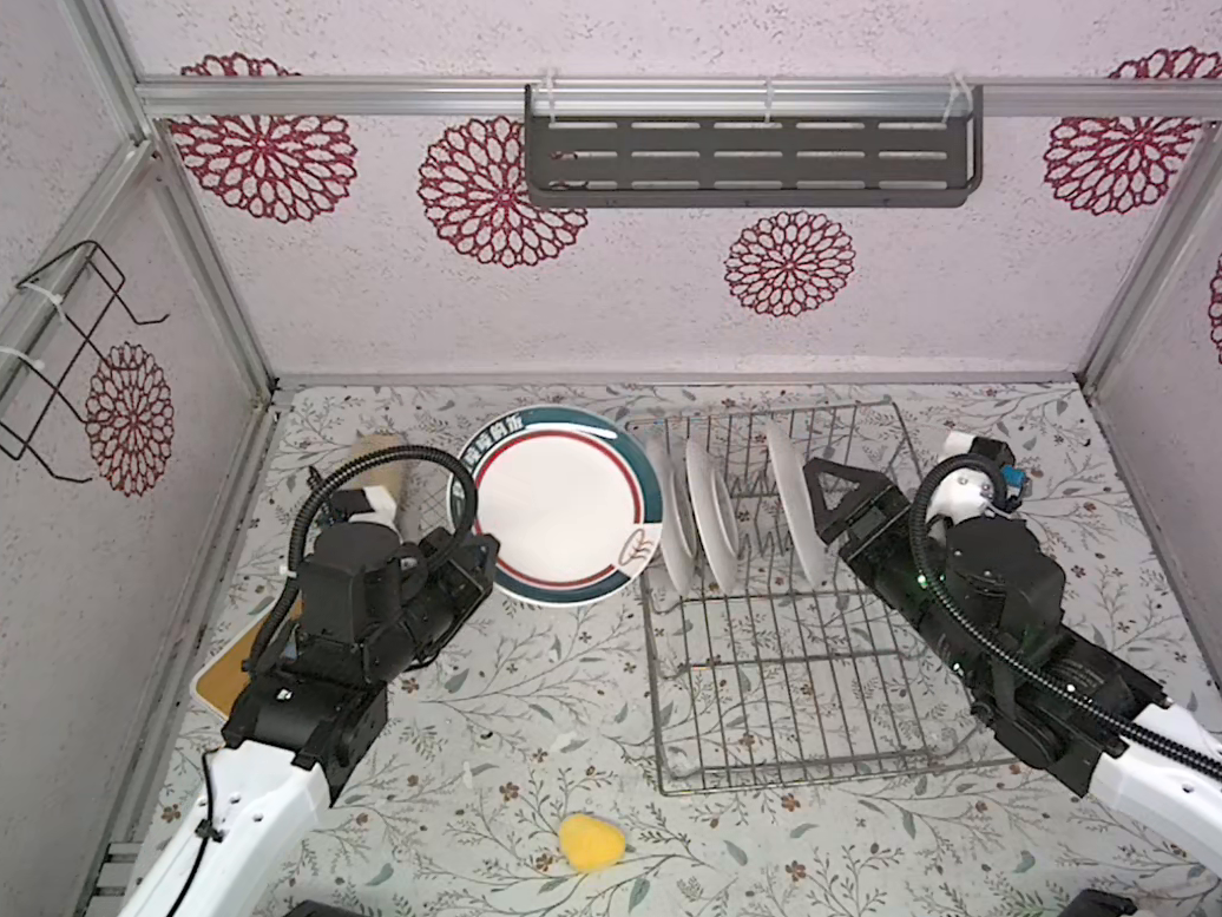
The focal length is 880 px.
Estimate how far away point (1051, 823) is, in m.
0.859
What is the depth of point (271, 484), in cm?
112.3
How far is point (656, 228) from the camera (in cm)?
109.8
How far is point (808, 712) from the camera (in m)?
0.923
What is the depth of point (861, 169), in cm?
95.1
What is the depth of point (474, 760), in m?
0.899
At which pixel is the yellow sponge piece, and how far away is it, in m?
(591, 844), 0.828 m
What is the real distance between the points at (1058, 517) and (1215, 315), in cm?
29.5
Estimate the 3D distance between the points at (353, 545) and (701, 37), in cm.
64.3
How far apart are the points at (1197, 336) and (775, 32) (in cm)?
63.5
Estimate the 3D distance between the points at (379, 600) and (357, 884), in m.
0.392
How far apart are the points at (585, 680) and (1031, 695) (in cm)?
51.5
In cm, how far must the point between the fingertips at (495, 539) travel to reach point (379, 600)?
20.4
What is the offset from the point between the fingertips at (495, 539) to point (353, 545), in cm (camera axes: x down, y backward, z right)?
-1.3, 19.5, -6.5
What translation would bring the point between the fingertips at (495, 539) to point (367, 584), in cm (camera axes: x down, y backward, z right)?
1.2, 20.7, -5.1
